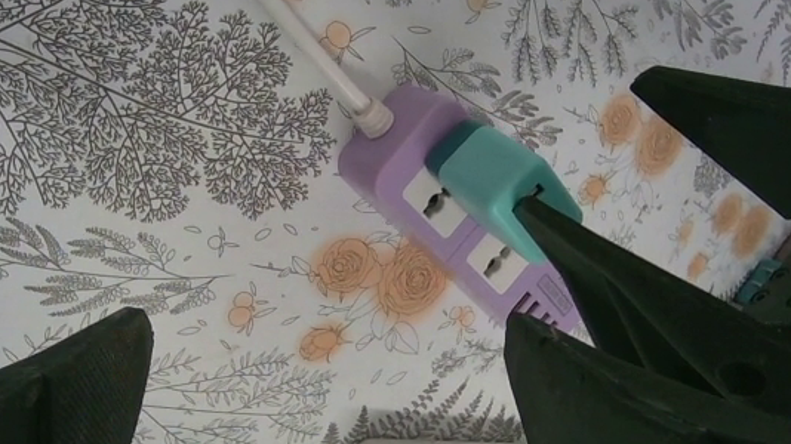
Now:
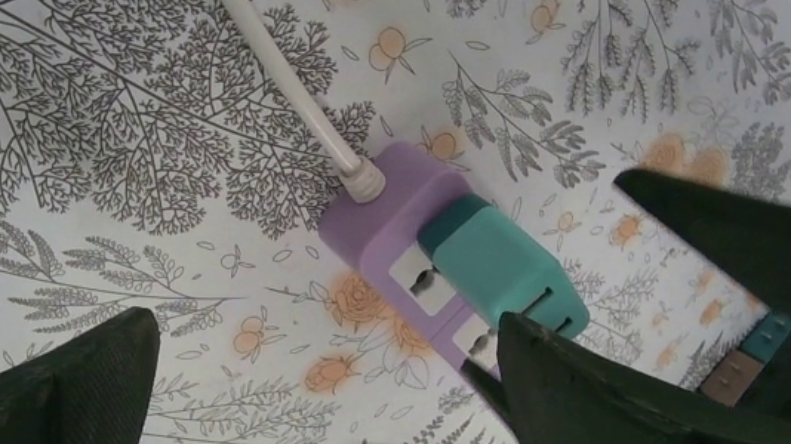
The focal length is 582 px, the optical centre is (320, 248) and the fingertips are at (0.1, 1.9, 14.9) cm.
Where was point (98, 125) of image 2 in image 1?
[86, 129]
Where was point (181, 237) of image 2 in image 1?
[169, 223]
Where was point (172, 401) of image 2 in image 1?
[178, 375]
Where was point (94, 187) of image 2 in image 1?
[88, 183]
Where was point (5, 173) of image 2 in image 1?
[11, 177]
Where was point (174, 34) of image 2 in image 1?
[143, 45]
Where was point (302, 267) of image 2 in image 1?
[283, 243]
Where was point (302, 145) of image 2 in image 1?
[269, 133]
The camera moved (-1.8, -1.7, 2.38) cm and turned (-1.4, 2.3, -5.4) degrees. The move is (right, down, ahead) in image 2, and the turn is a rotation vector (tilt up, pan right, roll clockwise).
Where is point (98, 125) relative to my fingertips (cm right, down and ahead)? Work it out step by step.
Match in image 1: (86, 129)
Lens distortion: small
Without the rotation = (86, 129) rotated by (1.4, -2.3, 5.4) degrees = (70, 89)
Shift in y = 89 - 125 = -36 px
Pixels from centre = 89 - 248 = -159 px
Depth = (focal length × move down - pixels from centre × move ahead) / shift = (582 × (-1.7) - (-159) × 2.38) / (-36) = (-989.4 - (-378.42)) / (-36) = -610.98 / (-36) = 17.0 cm
Right of the camera = (x - centre x) × depth / focal length = (98 - 320) × 17.0 / 582 = -6.5 cm
Down from the camera = (y - centre y) × depth / focal length = (125 - 248) × 17.0 / 582 = -3.6 cm
Offset = (right, down, depth) - fingertips = (-6.5, -3.6, 17.0) - (0.1, 1.9, 14.9) = (-6.6, -5.5, 2.1) cm
Between the fingers? no
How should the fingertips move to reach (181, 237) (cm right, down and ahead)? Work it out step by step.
Match in image 1: (169, 223)
Lens distortion: small
Without the rotation = (169, 223) rotated by (1.4, -2.3, 5.4) degrees = (147, 193)
Shift in y = 193 - 237 = -44 px
Pixels from centre = 193 - 248 = -55 px
Depth = (focal length × move down - pixels from centre × move ahead) / shift = (582 × (-1.7) - (-55) × 2.38) / (-44) = (-989.4 - (-130.9)) / (-44) = -858.5 / (-44) = 19.5 cm
Right of the camera = (x - centre x) × depth / focal length = (181 - 320) × 19.5 / 582 = -4.7 cm
Down from the camera = (y - centre y) × depth / focal length = (237 - 248) × 19.5 / 582 = -0.4 cm
Offset = (right, down, depth) - fingertips = (-4.7, -0.4, 19.5) - (0.1, 1.9, 14.9) = (-4.8, -2.3, 4.6) cm
Between the fingers? no
